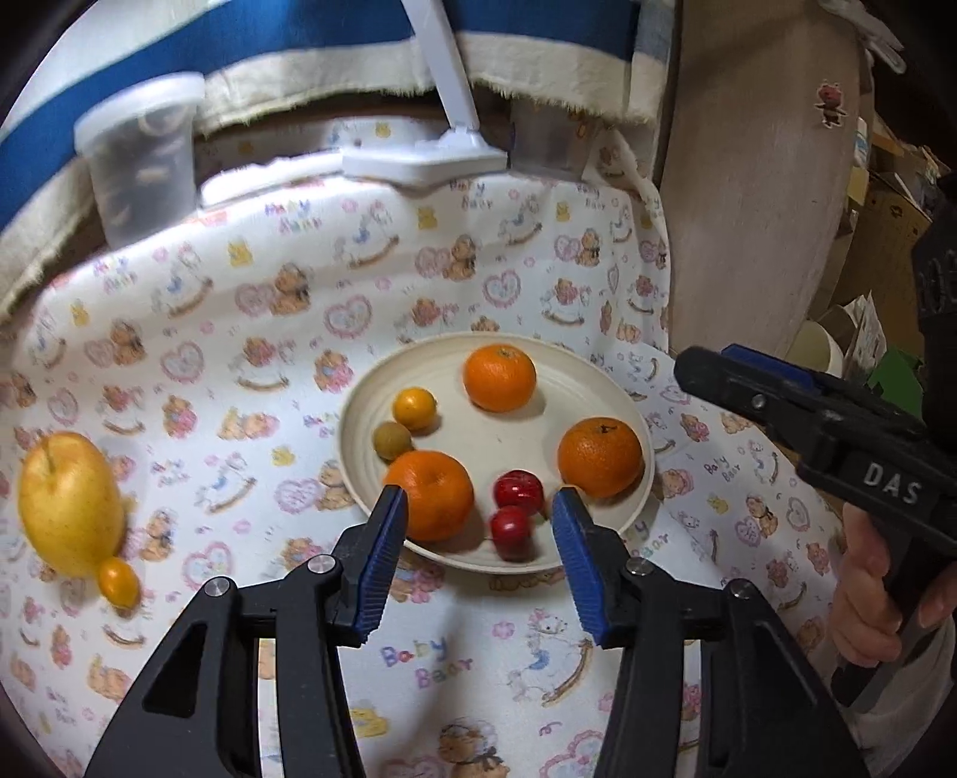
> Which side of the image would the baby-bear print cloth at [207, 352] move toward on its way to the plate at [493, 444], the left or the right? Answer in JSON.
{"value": "right"}
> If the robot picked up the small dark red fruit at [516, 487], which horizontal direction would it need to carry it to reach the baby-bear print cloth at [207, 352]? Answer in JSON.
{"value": "left"}
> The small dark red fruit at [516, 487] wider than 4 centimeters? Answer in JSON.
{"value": false}
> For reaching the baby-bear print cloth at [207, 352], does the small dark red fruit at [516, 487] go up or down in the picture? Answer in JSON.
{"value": "up"}
